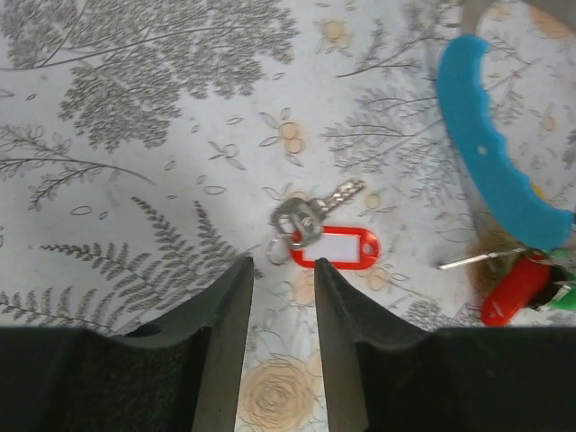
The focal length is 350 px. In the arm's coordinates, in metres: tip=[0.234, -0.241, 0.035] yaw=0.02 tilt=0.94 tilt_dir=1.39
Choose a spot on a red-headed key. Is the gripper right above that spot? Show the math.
Red-headed key: pixel (526, 279)
Where the gripper would land: (269, 259)
Gap right in the image ≈ 0.130 m
Gap up in the image ≈ -0.012 m
Image right, in the arm's axes = (cos(yaw), sin(yaw)) = (cos(0.02), sin(0.02)) = (1.000, 0.020)
Image up, in the arm's axes = (-sin(yaw), cos(yaw)) = (-0.020, 1.000)
Move = gap right × image right + gap up × image up = 0.130 × (1.000, 0.020) + (-0.012) × (-0.020, 1.000) = (0.130, -0.009) m
Target = tip + move = (0.234, -0.241) + (0.130, -0.009) = (0.364, -0.250) m
Length of the move = √(0.130² + (-0.009)²) = 0.130 m
Lined up (within 0.02 m)? 0.130 ≥ 0.02, so no
